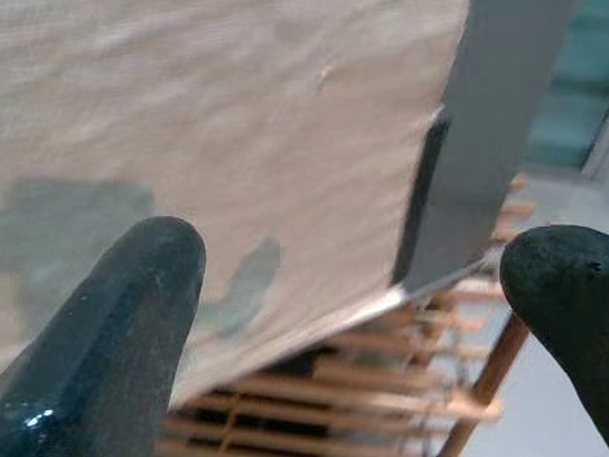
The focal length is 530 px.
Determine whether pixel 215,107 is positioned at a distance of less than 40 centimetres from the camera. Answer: yes
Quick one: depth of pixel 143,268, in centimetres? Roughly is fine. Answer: I'd estimate 8 centimetres.
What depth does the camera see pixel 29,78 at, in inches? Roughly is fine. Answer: 6 inches or so.
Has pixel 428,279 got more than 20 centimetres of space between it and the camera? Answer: yes
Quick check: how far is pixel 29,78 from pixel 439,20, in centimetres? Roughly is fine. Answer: 18 centimetres or so.
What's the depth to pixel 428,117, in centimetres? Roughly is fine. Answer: The depth is 28 centimetres.
